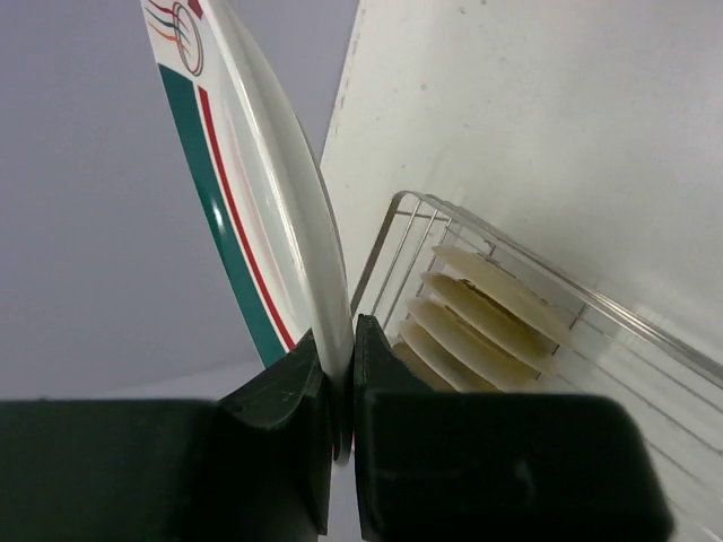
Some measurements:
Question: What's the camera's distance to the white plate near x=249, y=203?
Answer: 19.0 cm

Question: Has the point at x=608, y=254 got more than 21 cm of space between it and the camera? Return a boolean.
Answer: true

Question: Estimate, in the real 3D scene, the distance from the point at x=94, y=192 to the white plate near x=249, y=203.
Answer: 40.5 cm

